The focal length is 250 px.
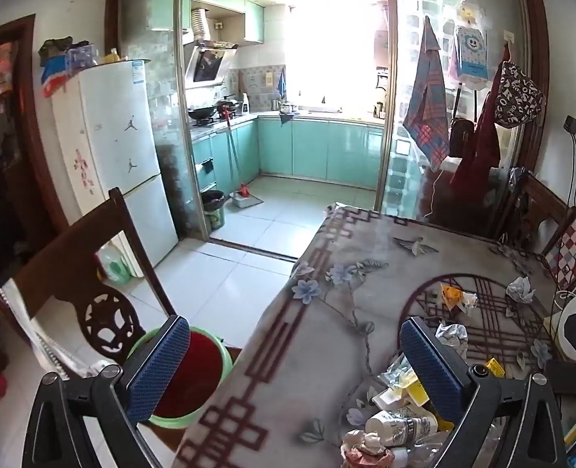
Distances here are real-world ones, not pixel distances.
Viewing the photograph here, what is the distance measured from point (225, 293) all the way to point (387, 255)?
3.762 feet

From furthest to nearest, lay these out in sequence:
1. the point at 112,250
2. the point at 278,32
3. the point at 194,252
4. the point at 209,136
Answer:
the point at 278,32 > the point at 209,136 > the point at 194,252 > the point at 112,250

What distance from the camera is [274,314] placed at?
459 mm

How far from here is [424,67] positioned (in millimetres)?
784

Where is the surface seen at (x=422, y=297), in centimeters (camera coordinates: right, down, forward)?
(28.7, 13.4, 47.2)

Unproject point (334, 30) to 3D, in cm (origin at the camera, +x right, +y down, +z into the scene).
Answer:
(53.5, -246.8, 226.8)

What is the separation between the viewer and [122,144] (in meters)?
1.226

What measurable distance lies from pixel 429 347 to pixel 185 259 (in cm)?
187.8

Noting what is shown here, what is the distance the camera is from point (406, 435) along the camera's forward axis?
221mm

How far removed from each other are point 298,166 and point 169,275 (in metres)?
1.895

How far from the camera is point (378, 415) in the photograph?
25.6 cm

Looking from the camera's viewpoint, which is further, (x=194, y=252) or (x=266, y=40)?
(x=266, y=40)

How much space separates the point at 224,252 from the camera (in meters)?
1.842

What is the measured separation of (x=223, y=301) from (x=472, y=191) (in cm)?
148.0

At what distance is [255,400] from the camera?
31.5 centimetres

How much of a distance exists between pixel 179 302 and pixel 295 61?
9.757ft

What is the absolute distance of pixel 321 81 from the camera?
2674 millimetres

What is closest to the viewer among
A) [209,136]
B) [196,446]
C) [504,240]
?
[196,446]

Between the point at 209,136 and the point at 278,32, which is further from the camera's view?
the point at 278,32

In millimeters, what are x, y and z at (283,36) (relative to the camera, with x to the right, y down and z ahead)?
(-72, -2534, 2497)

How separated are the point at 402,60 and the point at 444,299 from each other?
3.362 ft

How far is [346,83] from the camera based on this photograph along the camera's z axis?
2582mm

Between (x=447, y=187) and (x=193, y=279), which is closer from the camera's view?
(x=447, y=187)
